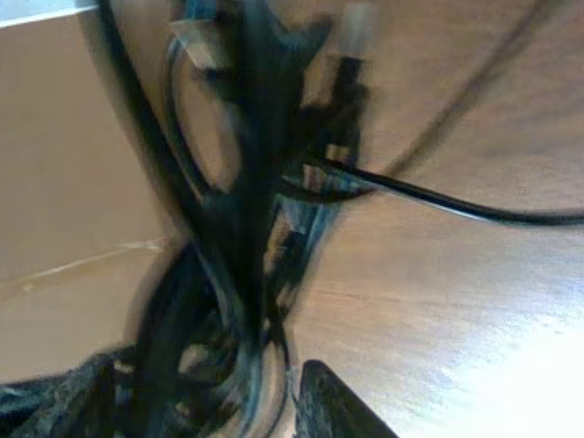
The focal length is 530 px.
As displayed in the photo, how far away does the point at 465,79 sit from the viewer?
225mm

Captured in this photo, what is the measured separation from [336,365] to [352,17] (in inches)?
10.18

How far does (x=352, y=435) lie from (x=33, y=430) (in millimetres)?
39

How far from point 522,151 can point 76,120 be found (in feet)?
2.504

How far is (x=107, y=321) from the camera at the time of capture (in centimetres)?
82.2

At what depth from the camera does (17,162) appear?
78.0 centimetres

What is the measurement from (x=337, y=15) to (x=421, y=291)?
154 mm

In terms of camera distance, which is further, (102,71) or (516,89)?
(102,71)

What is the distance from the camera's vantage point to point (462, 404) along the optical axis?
29.6cm

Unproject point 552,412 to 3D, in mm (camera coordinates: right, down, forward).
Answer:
(106, 80, 243)

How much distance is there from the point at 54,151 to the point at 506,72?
2.483ft

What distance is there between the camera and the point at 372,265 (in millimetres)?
331

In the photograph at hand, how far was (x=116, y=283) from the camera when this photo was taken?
2.733ft

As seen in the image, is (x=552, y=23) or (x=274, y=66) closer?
(x=274, y=66)

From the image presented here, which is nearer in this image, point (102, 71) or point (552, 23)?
point (552, 23)

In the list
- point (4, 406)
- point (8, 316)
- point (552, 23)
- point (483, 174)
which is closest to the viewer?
point (4, 406)

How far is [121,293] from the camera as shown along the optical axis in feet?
2.739

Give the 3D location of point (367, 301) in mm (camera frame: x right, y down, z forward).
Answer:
(45, 51, 348)

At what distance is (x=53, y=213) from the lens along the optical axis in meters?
0.799

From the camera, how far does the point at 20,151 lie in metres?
0.783

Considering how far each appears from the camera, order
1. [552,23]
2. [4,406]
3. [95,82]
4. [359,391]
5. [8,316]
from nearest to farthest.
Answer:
1. [4,406]
2. [552,23]
3. [359,391]
4. [8,316]
5. [95,82]

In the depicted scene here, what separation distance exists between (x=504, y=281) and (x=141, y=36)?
0.552 meters

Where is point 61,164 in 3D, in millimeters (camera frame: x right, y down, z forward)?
(-372, -88, 809)
